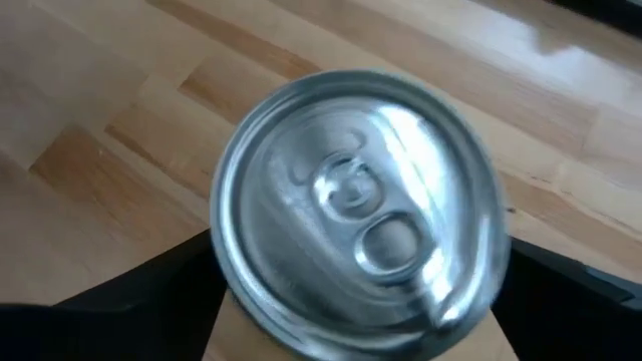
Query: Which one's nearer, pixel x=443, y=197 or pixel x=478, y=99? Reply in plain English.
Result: Comparing how far pixel x=443, y=197 and pixel x=478, y=99 are from the camera, the nearer is pixel x=443, y=197.
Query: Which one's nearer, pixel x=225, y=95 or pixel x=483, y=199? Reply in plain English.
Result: Comparing how far pixel x=225, y=95 and pixel x=483, y=199 are from the camera, the nearer is pixel x=483, y=199.
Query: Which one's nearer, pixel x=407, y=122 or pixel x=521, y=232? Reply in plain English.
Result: Comparing how far pixel x=407, y=122 and pixel x=521, y=232 are from the camera, the nearer is pixel x=407, y=122.
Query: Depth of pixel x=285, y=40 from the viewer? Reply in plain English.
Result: From the look of it, pixel x=285, y=40 is 21.6 cm from the camera.
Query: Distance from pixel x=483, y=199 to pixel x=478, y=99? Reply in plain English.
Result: Pixel x=478, y=99 and pixel x=483, y=199 are 13.9 cm apart.
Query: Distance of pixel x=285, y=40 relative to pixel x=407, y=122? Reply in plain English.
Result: The segment joining pixel x=407, y=122 and pixel x=285, y=40 has a length of 15.6 cm.
